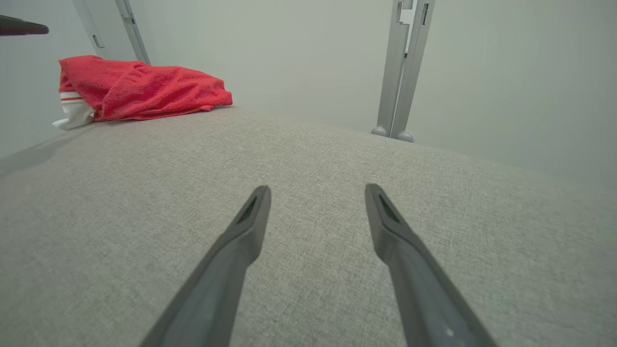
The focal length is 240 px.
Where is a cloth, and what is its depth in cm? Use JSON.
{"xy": [129, 89], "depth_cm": 34.1}
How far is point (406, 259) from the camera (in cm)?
7.1
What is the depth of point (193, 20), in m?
0.74
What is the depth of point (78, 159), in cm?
26.9
